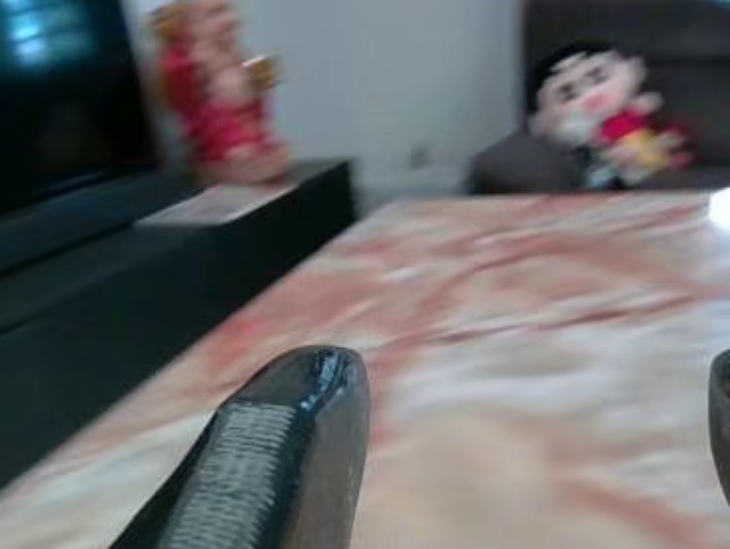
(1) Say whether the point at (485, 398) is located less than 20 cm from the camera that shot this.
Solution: no
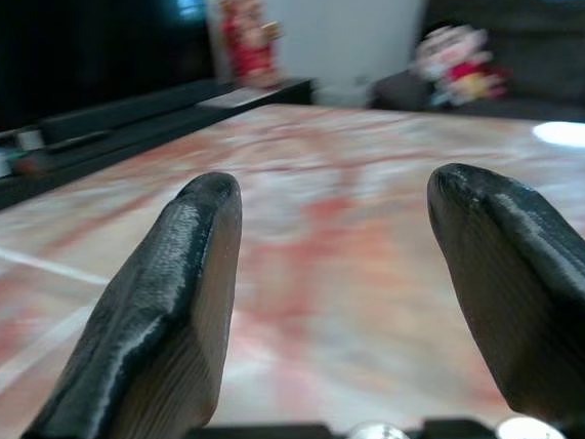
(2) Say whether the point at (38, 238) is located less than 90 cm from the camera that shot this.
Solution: yes
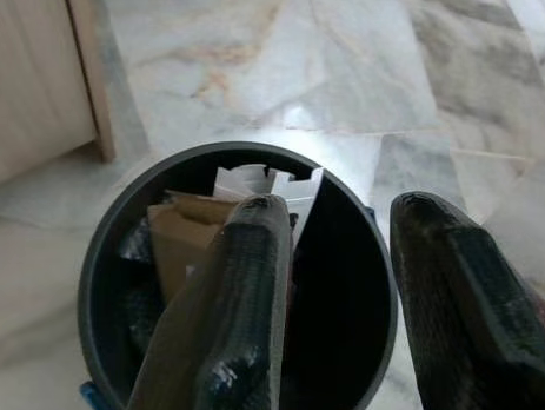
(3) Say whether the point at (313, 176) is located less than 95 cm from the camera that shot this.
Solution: yes
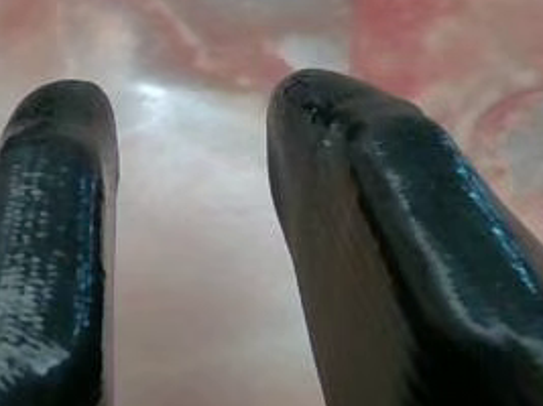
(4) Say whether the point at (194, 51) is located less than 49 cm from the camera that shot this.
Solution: yes
